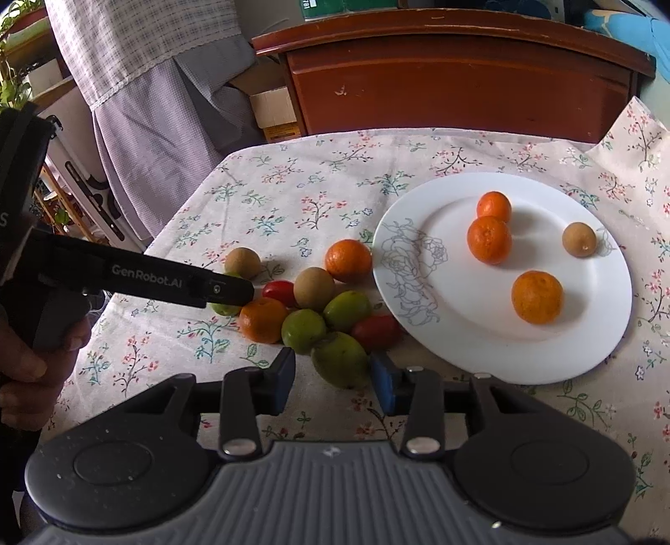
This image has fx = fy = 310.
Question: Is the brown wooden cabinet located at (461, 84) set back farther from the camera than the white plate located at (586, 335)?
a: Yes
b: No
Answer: a: Yes

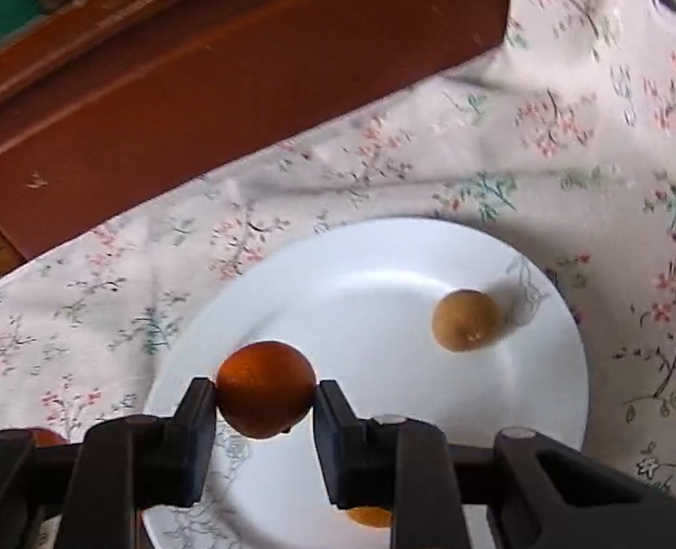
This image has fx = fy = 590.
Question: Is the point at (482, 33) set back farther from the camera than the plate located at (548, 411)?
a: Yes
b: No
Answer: a: Yes

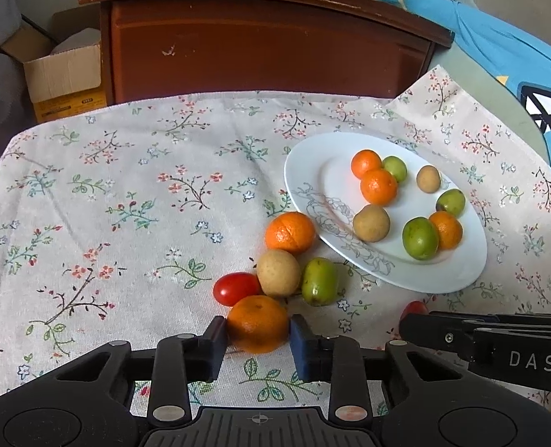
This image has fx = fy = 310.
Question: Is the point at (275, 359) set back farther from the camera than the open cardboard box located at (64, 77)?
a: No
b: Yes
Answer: a: No

